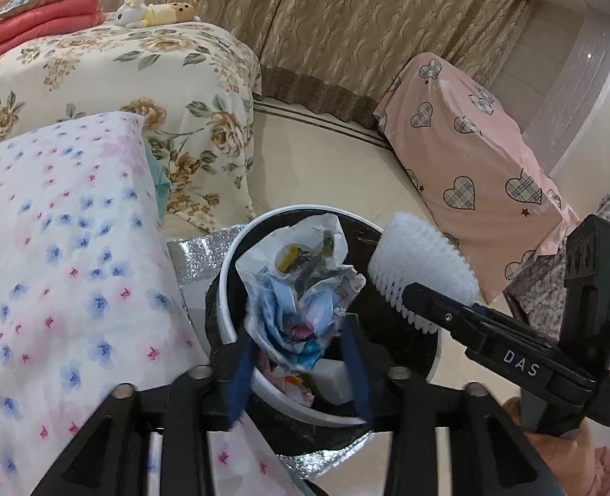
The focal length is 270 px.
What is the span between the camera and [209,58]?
22.81 inches

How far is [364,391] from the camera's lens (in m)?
0.073

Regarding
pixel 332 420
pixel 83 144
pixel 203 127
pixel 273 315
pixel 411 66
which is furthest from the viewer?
pixel 411 66

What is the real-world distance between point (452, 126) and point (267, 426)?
63.64 inches

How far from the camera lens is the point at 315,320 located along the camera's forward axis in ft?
0.354

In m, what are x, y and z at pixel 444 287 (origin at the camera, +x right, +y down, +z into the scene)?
(0.095, 0.027, 0.164)

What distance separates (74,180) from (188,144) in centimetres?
57.0

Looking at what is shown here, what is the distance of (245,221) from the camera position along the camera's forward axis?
803 millimetres

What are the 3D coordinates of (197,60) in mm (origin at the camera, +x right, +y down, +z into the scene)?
(-286, -511, 559)

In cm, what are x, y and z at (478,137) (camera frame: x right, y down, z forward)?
(91.0, -58.1, 111.4)

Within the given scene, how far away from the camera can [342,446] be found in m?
0.157

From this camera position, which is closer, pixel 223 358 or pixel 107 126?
pixel 223 358

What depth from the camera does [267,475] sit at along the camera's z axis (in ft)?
0.332

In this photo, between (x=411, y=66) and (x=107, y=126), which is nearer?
(x=107, y=126)

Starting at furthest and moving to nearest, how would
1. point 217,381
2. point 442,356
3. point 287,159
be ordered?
1. point 287,159
2. point 442,356
3. point 217,381

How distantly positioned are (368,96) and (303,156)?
0.962 metres

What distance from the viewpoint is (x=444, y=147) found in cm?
131.1

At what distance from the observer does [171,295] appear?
0.149 meters

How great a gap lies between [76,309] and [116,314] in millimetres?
26

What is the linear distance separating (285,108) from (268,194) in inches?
39.80

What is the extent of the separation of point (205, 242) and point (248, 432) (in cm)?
43.6

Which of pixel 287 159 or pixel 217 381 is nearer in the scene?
pixel 217 381

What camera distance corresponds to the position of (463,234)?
124.1 cm
